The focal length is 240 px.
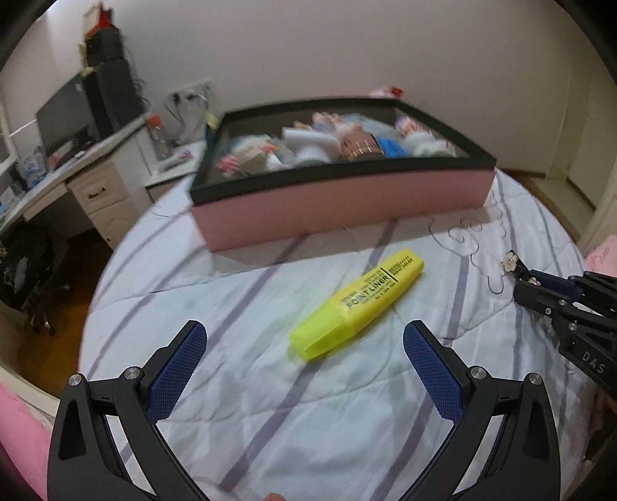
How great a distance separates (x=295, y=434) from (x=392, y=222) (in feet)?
0.561

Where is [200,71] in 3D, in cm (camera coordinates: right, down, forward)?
(-52.6, -94.0, 86.6)

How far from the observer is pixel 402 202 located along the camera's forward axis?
0.181 m

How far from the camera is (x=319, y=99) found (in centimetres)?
30.7

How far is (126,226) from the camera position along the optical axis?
0.873 m

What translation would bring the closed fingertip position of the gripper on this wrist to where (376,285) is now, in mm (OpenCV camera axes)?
(44, -16, 6)

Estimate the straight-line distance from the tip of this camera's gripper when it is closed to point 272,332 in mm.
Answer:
21

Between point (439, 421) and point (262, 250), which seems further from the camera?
point (262, 250)

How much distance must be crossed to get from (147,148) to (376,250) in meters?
1.236

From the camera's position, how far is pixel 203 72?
0.877 meters

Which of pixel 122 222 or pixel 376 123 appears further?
pixel 122 222

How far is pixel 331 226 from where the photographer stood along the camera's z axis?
0.188 metres

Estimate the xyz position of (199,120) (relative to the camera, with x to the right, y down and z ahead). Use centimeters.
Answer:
(-56.0, -72.6, 105.5)

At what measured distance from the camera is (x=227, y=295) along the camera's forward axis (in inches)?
6.04

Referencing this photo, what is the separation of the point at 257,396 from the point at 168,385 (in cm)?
5.4

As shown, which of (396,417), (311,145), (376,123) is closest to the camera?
(396,417)

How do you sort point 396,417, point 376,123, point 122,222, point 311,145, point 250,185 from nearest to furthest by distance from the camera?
point 396,417, point 250,185, point 311,145, point 376,123, point 122,222

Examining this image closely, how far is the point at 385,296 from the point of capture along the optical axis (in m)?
0.132

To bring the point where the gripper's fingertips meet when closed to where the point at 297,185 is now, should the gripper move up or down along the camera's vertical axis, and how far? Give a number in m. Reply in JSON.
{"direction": "up", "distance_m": 0.081}

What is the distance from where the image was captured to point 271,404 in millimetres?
104

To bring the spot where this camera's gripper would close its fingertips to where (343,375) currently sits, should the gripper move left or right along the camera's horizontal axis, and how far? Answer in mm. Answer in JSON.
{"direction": "right", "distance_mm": 21}

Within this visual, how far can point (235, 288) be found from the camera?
157 mm

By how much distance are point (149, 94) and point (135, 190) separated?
1.961ft

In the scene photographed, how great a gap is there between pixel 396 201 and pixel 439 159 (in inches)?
2.02

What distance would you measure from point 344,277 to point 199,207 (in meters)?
0.111

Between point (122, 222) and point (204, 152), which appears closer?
point (204, 152)

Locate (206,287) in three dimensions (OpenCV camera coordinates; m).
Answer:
(-0.069, 0.024, 0.158)
